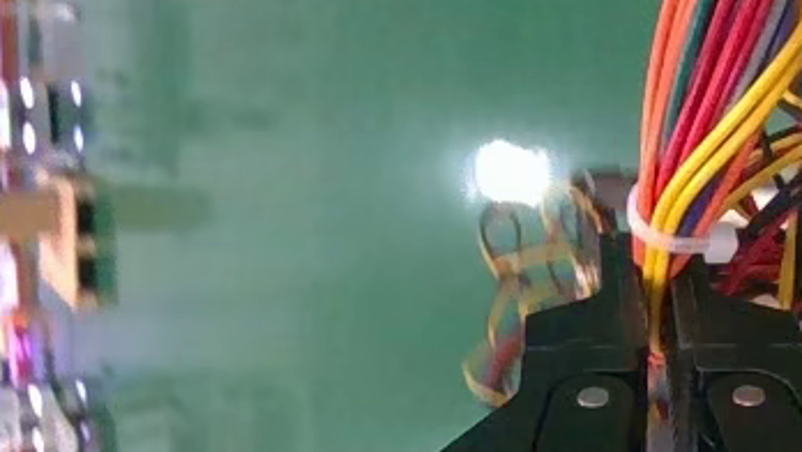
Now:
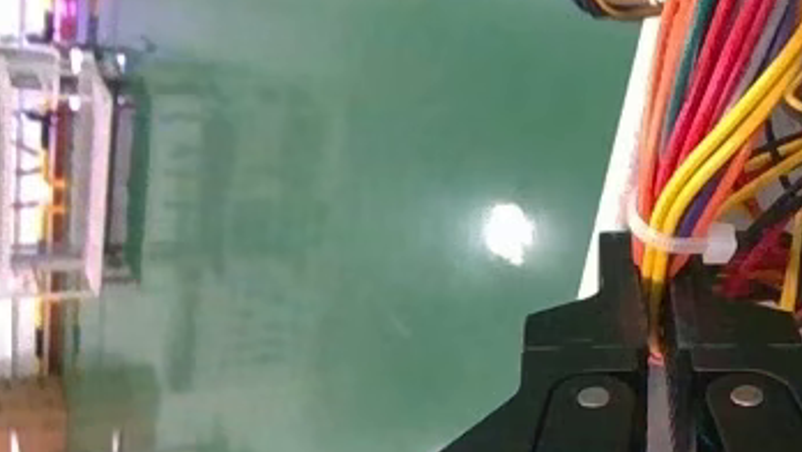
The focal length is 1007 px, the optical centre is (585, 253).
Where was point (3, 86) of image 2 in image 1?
out of view
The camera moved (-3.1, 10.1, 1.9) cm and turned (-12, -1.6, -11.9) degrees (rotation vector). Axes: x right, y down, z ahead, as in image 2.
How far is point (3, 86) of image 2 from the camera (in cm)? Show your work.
Match in image 1: out of view, so can't triangulate
Depth ≈ 617.9 cm
